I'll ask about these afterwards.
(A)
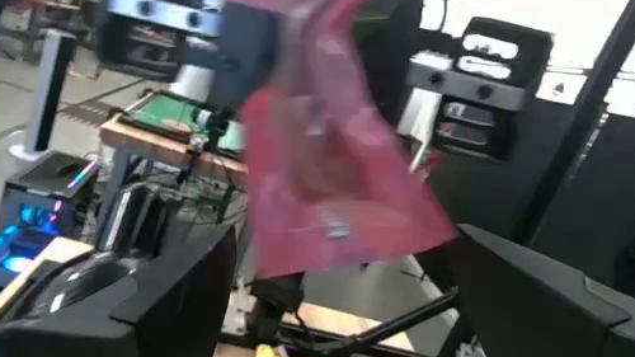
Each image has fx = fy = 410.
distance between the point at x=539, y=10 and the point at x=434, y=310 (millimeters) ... 3963
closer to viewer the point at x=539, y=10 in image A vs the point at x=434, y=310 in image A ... point at x=434, y=310 in image A
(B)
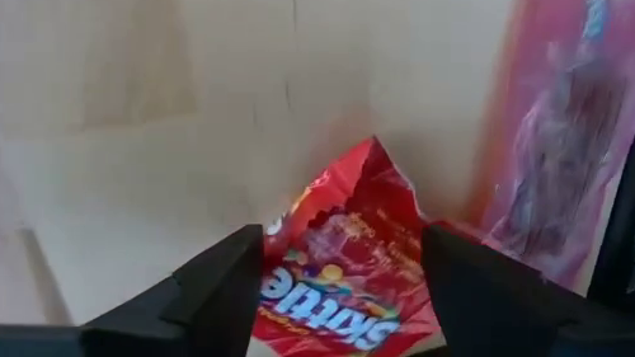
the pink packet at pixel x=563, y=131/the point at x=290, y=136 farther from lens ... pink packet at pixel x=563, y=131
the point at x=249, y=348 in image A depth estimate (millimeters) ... 706
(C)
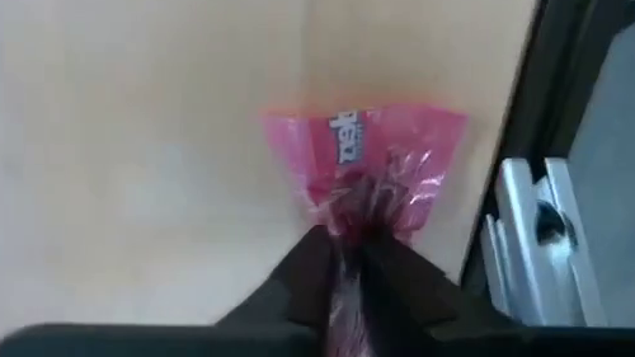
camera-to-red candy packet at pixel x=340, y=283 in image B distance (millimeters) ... 108
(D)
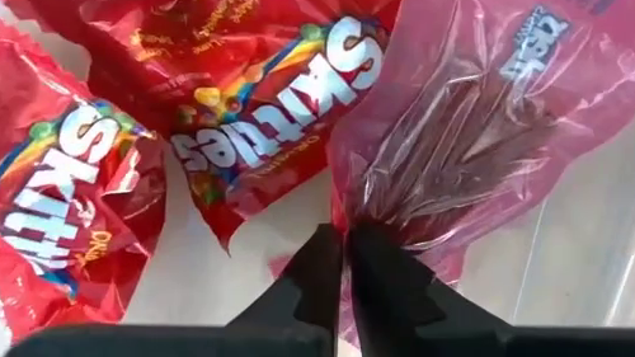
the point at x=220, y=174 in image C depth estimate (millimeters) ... 86
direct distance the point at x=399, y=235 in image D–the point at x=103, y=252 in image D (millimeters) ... 67
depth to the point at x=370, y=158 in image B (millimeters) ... 100
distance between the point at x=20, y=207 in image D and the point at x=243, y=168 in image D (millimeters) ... 46
